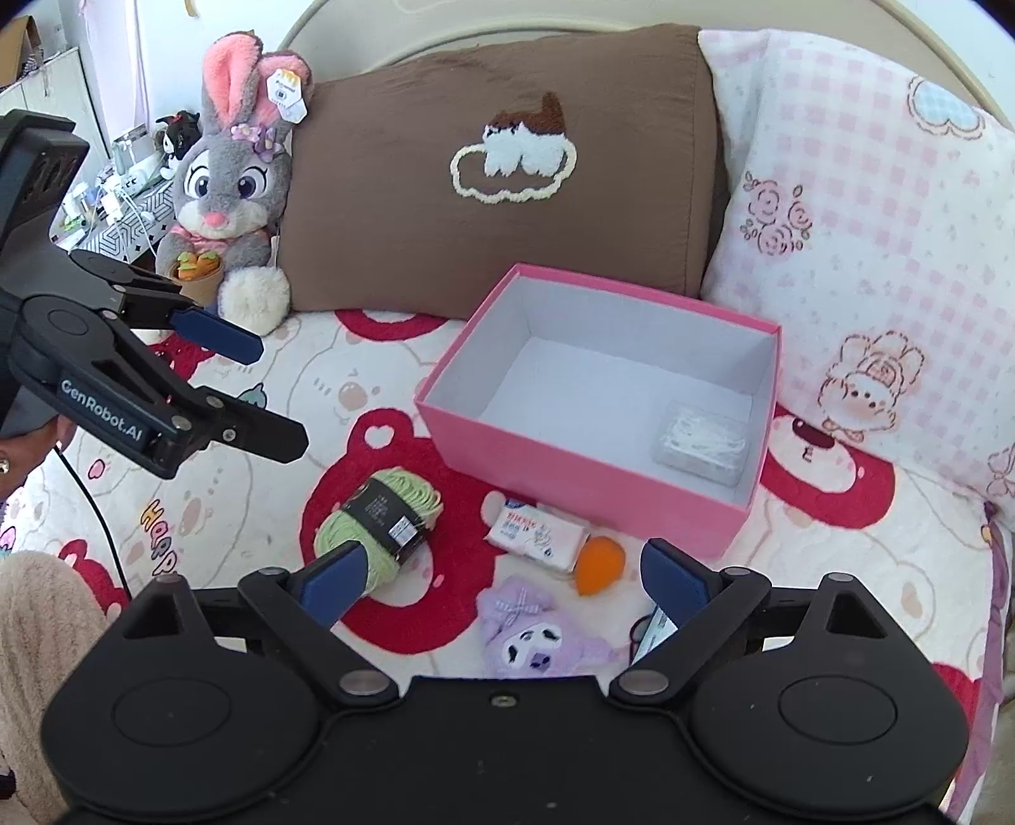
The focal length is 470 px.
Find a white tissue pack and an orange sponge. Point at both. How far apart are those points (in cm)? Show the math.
White tissue pack: at (536, 530), depth: about 41.0 cm
Orange sponge: at (600, 562), depth: about 37.2 cm
Difference across the image: about 5.4 cm
Depth difference = 41.0 - 37.2 = 3.8 cm
Straight-line distance = sqrt(difference across the image^2 + depth difference^2) = sqrt(5.4^2 + 3.8^2) = 6.6 cm
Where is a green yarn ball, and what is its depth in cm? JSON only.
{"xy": [381, 521], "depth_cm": 38.4}
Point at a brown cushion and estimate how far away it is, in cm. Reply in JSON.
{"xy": [495, 191], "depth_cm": 44.6}
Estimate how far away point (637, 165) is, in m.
0.37
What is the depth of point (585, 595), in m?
0.39
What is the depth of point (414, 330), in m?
0.60
